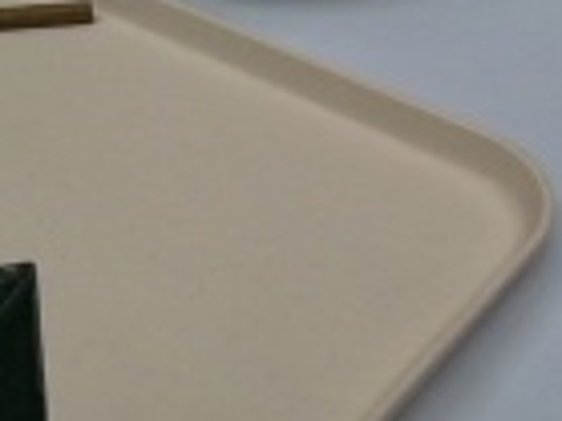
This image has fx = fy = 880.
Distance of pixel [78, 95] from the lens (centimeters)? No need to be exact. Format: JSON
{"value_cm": 30}
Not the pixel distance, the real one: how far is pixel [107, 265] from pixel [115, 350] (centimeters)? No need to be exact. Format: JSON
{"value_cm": 3}
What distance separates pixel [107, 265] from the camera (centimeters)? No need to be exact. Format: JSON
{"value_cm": 24}
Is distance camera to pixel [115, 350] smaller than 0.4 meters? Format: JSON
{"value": true}
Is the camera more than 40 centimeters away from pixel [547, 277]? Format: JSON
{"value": false}
